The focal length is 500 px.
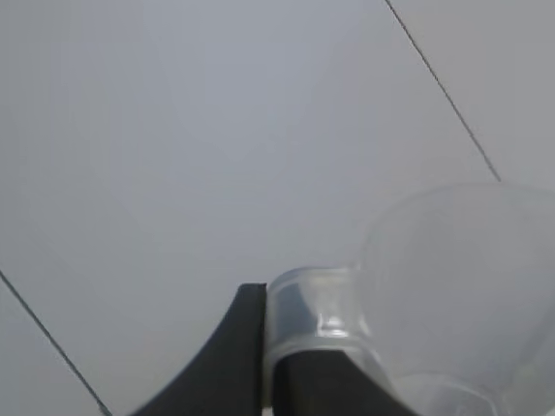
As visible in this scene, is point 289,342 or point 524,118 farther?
point 524,118

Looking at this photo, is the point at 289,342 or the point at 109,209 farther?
the point at 109,209

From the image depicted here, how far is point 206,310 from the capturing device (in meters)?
0.43

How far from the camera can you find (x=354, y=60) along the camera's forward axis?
446 mm

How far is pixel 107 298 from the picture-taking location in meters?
0.42

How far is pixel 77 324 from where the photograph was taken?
41.9cm

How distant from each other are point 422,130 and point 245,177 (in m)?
0.16

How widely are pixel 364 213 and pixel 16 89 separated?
30.9cm

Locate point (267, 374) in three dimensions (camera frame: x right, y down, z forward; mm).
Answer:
(-2, 36, 108)

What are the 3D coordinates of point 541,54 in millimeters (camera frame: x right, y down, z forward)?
(242, -141, 461)

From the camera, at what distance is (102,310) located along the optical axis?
0.42 metres

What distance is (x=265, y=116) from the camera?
1.443 ft

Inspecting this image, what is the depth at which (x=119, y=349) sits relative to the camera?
0.42 metres

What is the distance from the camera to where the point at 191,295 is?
1.408 feet

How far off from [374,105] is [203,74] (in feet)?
0.50

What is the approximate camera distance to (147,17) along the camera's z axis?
1.381 feet

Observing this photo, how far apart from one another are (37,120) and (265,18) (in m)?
0.21

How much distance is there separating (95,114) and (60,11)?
88 millimetres

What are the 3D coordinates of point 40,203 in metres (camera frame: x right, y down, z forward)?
(-0.198, -0.004, 0.418)

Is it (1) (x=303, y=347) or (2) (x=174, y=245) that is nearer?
(1) (x=303, y=347)
